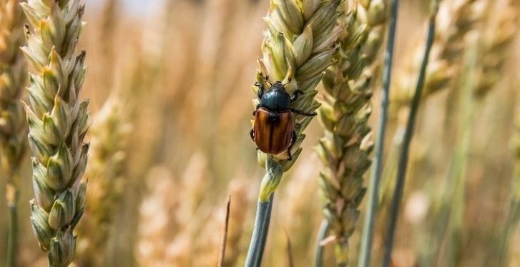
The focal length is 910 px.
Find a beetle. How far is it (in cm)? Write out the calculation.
Pixel: (275, 119)
Opposite edges: (274, 154), (277, 81)
Size in the image = √((277 − 274)² + (154 − 81)²) = 73 px
Physical size ≈ 1.3 cm
Depth = focal length × physical size ÷ size in the image = 910 × 1.3 ÷ 73 = 16.2 cm
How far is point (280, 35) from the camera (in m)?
0.152
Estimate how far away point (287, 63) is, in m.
0.153
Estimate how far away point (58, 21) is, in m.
0.150
